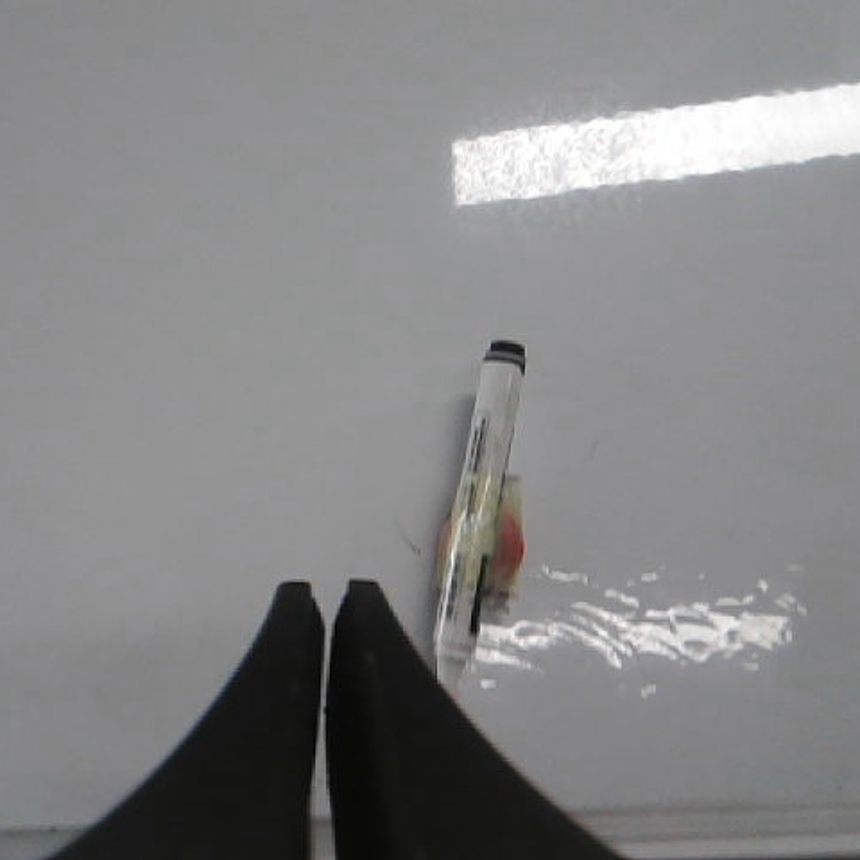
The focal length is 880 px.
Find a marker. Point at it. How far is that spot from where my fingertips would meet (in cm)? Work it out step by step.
Where the fingertips would meet: at (324, 645), depth: about 11.6 cm
Marker: at (466, 559), depth: about 31.1 cm
Forward = object depth - fingertip depth = 31.1 - 11.6 = 19.5 cm
Right of the fingertips: about 4.9 cm
Down from the fingertips: about 2.5 cm
Distance = sqrt(forward^2 + right^2 + down^2) = sqrt(19.5^2 + 4.9^2 + 2.5^2) = 20.3 cm
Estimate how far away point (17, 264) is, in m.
0.381
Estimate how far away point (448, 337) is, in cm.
35.4
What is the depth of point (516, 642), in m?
0.318
